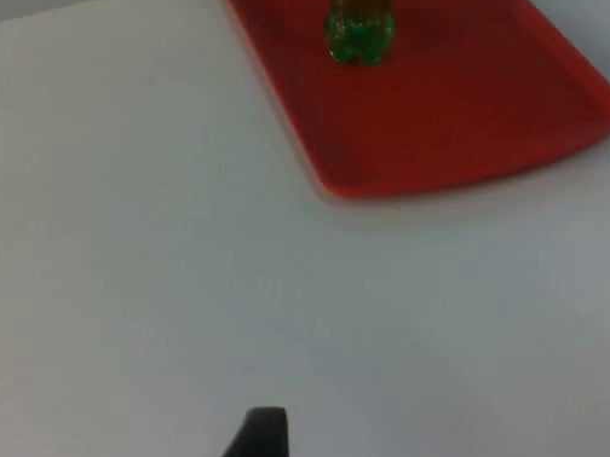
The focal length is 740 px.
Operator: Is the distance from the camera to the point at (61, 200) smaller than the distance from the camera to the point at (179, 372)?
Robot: no
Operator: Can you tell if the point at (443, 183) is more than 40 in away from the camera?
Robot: no
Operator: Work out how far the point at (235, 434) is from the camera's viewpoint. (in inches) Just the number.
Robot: 16.5
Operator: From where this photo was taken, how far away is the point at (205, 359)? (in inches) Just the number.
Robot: 17.9
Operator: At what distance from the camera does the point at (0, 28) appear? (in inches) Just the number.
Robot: 27.2
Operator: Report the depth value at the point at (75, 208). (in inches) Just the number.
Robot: 21.2
